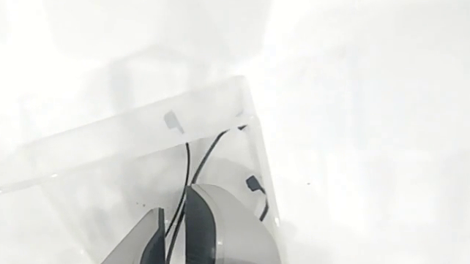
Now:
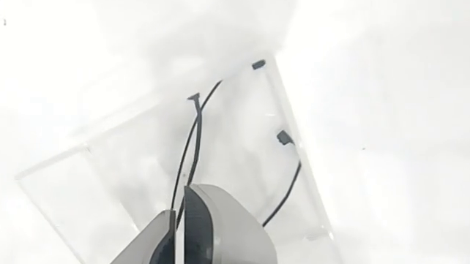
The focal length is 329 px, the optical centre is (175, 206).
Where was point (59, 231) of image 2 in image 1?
out of view
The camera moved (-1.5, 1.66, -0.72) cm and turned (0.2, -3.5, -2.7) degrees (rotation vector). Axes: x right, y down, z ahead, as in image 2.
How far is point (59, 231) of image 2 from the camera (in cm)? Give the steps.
Same point in image 1: out of view, so can't triangulate
Depth ≈ 18.3 cm
